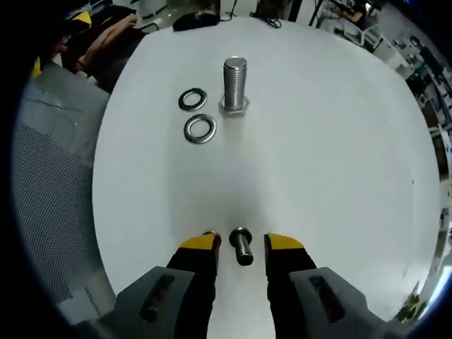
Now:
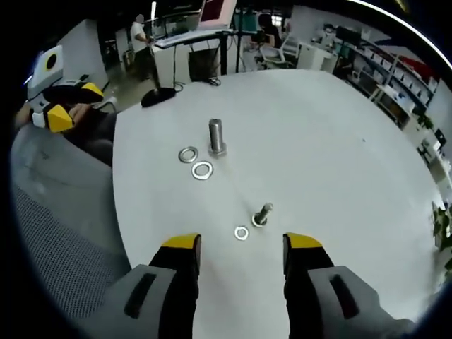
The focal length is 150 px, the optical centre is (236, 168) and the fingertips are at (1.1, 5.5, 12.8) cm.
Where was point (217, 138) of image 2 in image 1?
[236, 88]
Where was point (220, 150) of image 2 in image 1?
[237, 107]
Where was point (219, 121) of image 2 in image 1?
[244, 64]
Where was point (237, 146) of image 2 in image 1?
[261, 109]
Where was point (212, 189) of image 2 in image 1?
[203, 158]
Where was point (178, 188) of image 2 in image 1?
[161, 144]
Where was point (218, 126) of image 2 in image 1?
[240, 72]
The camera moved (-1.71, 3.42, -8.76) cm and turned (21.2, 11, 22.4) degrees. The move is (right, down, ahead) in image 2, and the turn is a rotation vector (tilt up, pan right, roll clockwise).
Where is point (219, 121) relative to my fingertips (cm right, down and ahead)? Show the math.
In image 1: (244, 64)
Lens distortion: too large to triangulate
Estimated depth ~ 20.7 cm
Right of the camera ~ -2.4 cm
Down from the camera ~ -6.9 cm
From the fingertips = (right, down, depth) - fingertips = (-2.4, -6.9, 20.7) - (1.1, 5.5, 12.8) = (-3.5, -12.4, 7.9) cm
Would closing now pinch that exact spot? no
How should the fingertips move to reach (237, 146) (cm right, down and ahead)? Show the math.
In image 1: (261, 109)
Lens distortion: too large to triangulate
Estimated depth ~ 27.3 cm
Right of the camera = (x - centre x) * depth / focal length = (237 - 236) * 27.3 / 150 = 0.2 cm
Down from the camera = (y - centre y) * depth / focal length = (146 - 168) * 27.3 / 150 = -4.0 cm
From the fingertips = (right, down, depth) - fingertips = (0.2, -4.0, 27.3) - (1.1, 5.5, 12.8) = (-0.9, -9.5, 14.5) cm
Would closing now pinch that exact spot? no
